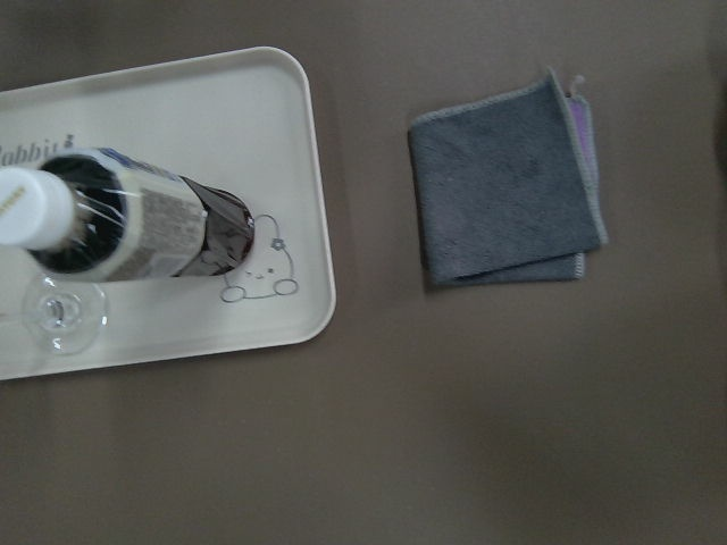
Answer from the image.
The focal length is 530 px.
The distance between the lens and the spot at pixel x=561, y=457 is 377 millimeters.
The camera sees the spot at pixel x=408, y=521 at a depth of 388 millimeters.
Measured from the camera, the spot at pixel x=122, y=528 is 406 millimeters away.
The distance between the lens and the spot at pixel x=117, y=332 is 399 millimeters.
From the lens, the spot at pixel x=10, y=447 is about 411 millimeters away.
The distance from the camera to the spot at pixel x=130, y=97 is 398 millimeters.
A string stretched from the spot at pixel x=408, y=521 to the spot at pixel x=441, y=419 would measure 80 millimeters.
